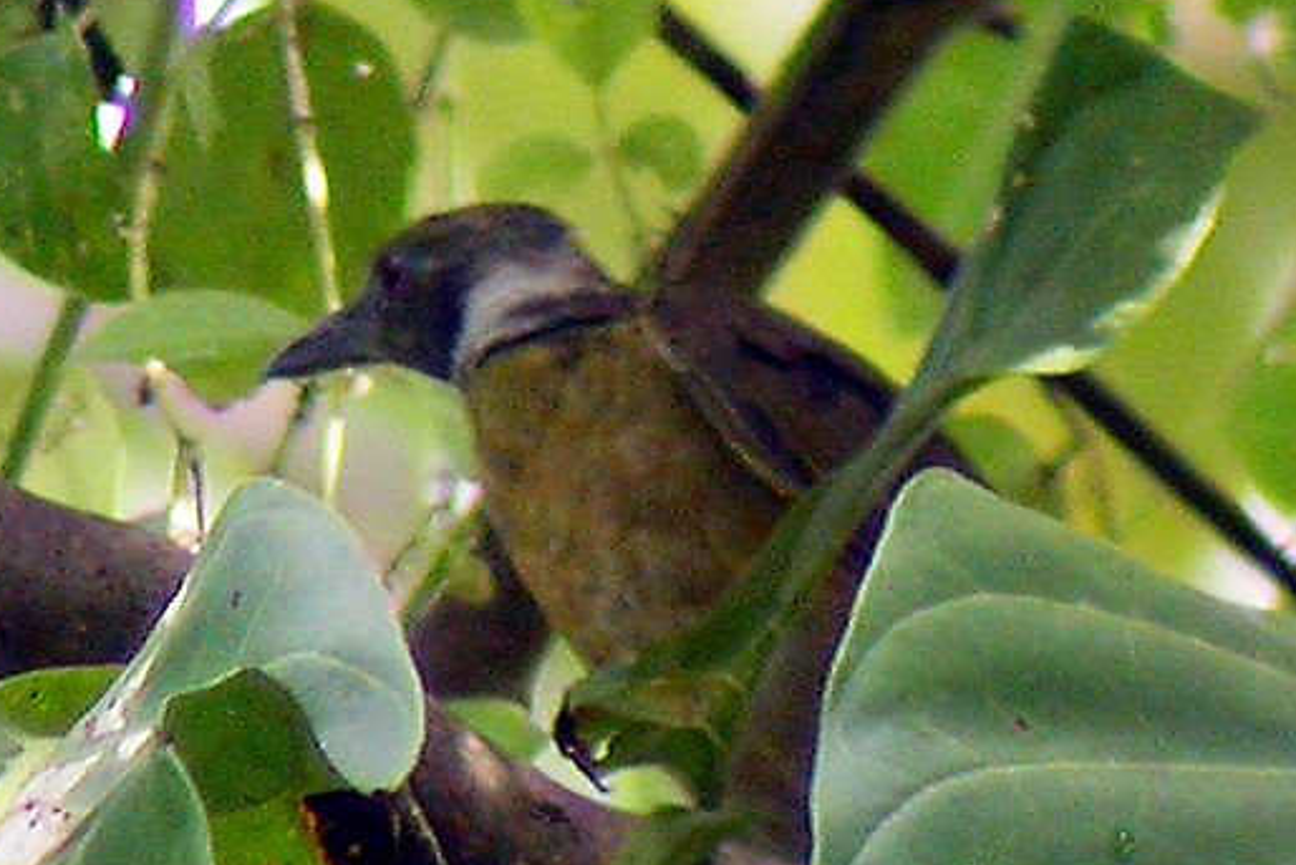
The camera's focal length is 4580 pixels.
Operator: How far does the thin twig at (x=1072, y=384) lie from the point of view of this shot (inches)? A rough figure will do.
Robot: around 32 in
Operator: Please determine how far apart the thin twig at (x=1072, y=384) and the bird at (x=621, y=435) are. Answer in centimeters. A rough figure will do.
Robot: around 9 cm
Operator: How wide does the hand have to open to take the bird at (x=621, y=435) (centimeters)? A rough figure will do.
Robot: around 6 cm
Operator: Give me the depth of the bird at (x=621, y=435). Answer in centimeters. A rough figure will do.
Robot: around 84 cm
